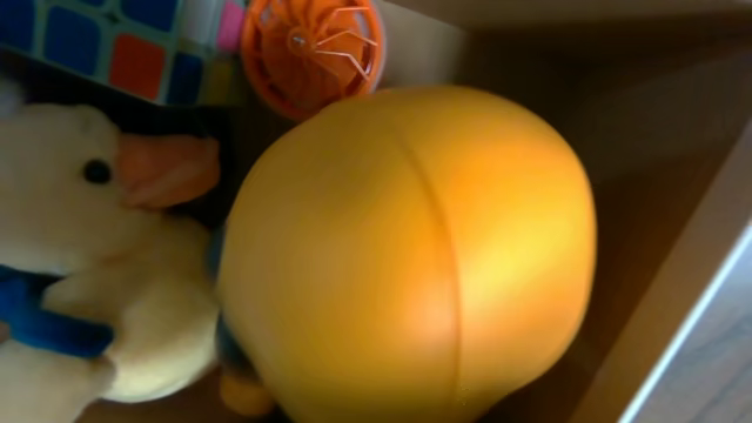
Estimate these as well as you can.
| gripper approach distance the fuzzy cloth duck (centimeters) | 1.3 |
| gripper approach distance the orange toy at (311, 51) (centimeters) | 7.4 |
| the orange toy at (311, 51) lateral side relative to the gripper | left |
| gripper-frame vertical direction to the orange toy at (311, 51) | up |
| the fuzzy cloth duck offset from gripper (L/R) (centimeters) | 7.6 to the left |
